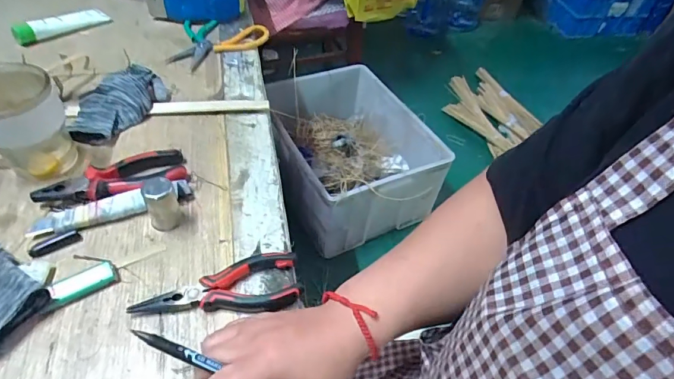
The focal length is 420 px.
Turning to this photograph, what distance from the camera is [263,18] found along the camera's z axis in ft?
3.724

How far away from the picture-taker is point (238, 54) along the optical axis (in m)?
0.675

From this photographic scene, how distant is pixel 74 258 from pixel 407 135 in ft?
3.297

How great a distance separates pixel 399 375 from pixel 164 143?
392 mm

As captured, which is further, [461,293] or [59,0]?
[59,0]

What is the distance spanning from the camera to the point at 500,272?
23.5cm

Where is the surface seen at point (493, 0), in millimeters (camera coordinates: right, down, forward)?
(828, -1002, 2216)

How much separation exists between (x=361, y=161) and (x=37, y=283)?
83.4 centimetres

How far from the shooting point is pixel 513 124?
1.656m

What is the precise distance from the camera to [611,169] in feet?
0.687

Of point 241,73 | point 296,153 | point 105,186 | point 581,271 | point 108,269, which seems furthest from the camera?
point 296,153

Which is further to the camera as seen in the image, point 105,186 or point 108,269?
point 105,186

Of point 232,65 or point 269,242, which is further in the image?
point 232,65

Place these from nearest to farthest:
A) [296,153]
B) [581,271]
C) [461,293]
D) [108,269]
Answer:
[581,271], [461,293], [108,269], [296,153]

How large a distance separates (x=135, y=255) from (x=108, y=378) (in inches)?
4.79

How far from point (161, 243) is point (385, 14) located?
1.171 m

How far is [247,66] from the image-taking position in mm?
658

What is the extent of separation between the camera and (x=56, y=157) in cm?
49.2

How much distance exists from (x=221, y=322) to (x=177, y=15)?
0.548 meters

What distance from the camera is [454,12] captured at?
221.1cm

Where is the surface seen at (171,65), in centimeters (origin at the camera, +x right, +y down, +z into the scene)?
(-25.3, -19.0, 64.4)

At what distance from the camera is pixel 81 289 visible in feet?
1.286

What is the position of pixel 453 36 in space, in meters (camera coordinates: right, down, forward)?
(0.621, -0.815, 2.230)
